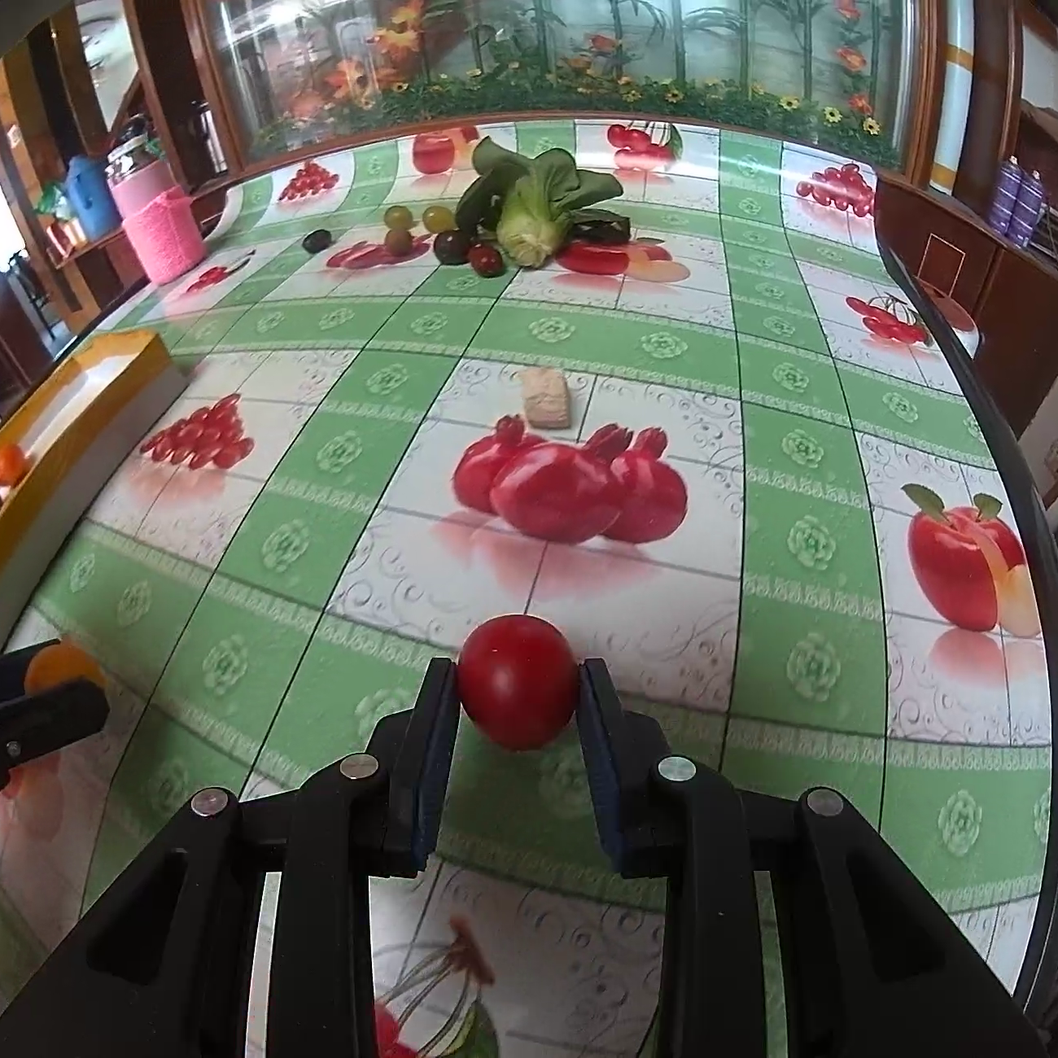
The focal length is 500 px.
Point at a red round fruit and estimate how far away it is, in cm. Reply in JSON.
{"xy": [517, 674], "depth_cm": 10.6}
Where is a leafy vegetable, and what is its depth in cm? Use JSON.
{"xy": [526, 200], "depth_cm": 26.7}
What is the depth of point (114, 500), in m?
0.207
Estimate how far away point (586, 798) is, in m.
0.121
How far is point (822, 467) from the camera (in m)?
0.175
